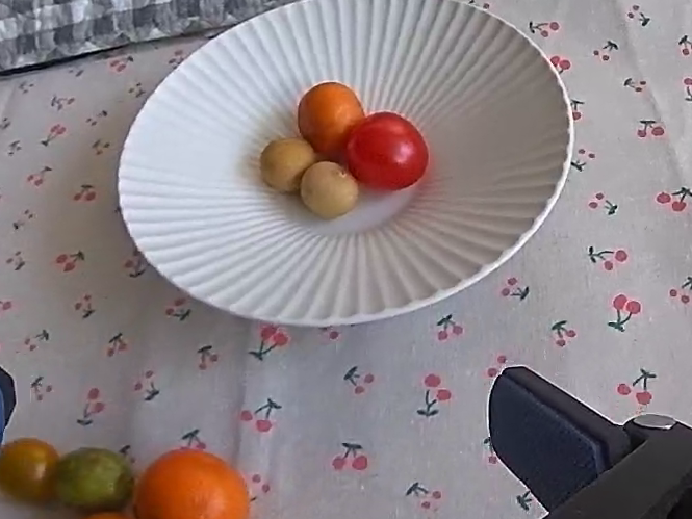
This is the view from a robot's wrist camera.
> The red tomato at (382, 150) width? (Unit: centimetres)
About 3.8 cm
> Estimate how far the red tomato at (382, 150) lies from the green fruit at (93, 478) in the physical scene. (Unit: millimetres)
About 194 mm
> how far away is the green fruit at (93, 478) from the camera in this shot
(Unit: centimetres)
About 29.2 cm
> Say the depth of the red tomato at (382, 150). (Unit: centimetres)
About 35.7 cm
